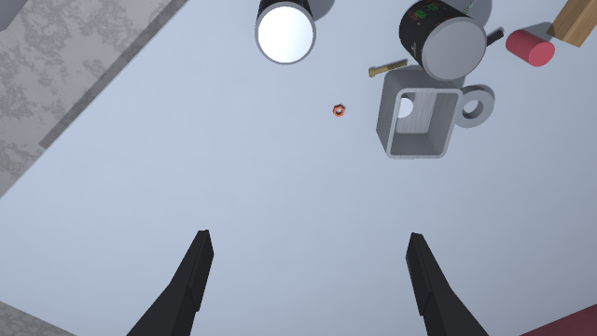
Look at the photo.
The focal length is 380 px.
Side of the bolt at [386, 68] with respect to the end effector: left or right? right
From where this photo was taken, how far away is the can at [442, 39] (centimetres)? 41.9
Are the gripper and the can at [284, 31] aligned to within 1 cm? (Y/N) N
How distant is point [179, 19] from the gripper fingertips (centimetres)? 44.4
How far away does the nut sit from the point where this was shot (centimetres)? 58.3
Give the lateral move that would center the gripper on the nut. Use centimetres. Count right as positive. +4.7
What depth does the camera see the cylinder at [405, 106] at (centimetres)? 54.6
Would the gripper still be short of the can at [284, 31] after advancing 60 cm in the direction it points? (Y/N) N
